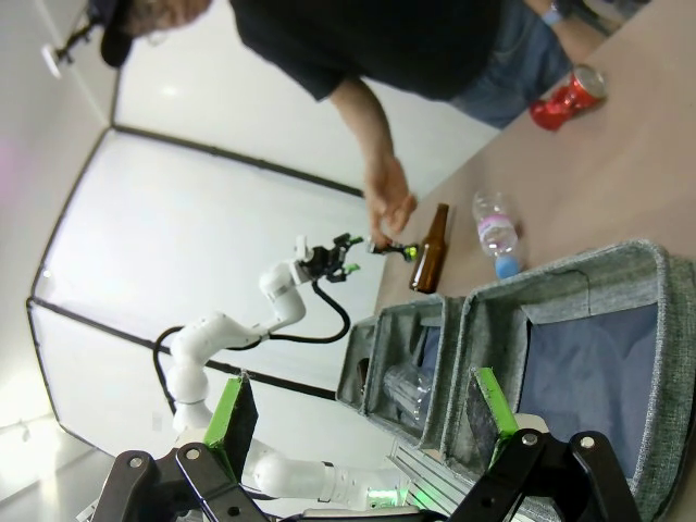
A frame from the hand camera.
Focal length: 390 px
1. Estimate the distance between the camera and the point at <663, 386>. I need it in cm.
19
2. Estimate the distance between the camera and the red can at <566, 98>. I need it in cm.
42
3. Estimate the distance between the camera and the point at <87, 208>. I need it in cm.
153
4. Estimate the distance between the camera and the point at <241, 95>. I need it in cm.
153
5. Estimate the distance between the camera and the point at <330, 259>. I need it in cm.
113
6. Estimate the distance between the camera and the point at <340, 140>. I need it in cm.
165
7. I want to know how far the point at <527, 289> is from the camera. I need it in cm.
41
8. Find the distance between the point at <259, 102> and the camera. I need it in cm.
155
